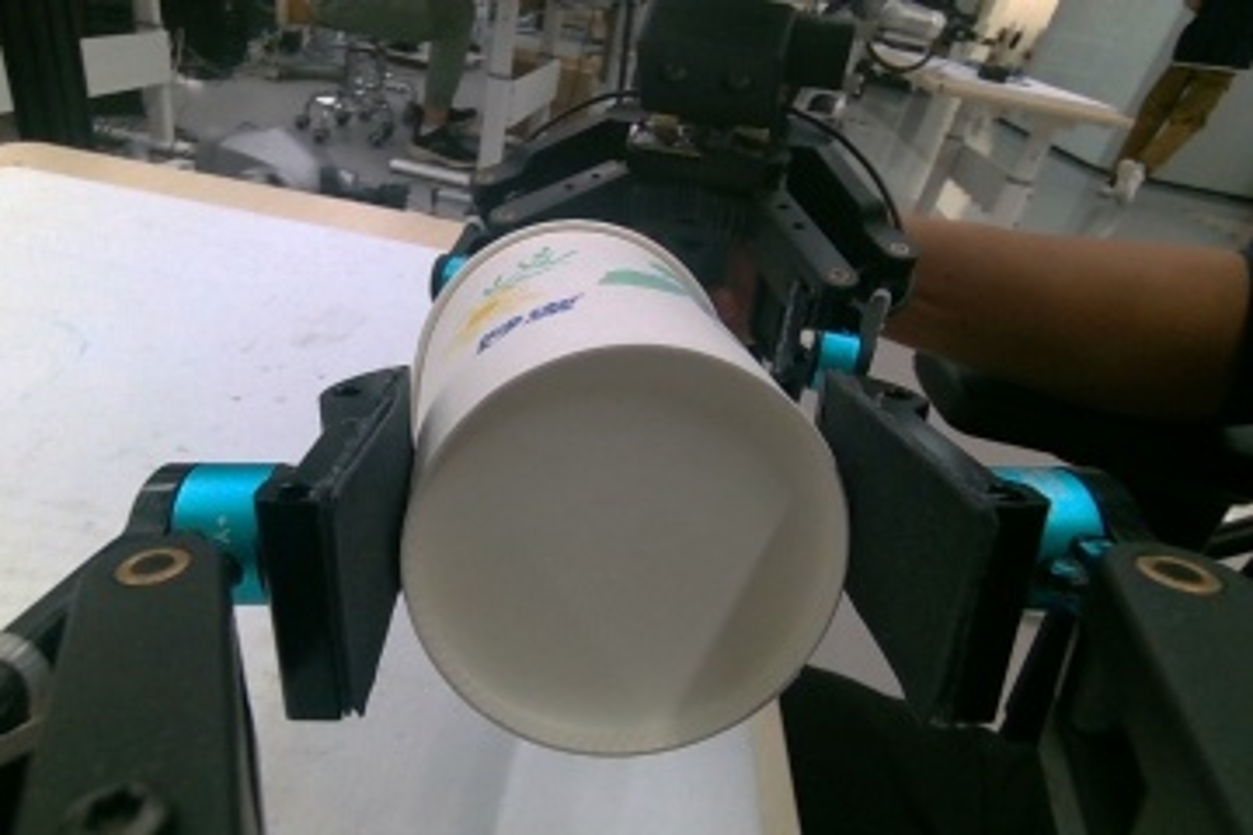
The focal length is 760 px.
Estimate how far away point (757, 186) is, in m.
0.223
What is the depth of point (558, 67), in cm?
320.5
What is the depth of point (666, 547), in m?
0.087
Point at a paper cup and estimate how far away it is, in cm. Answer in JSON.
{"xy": [624, 530], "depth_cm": 8.6}
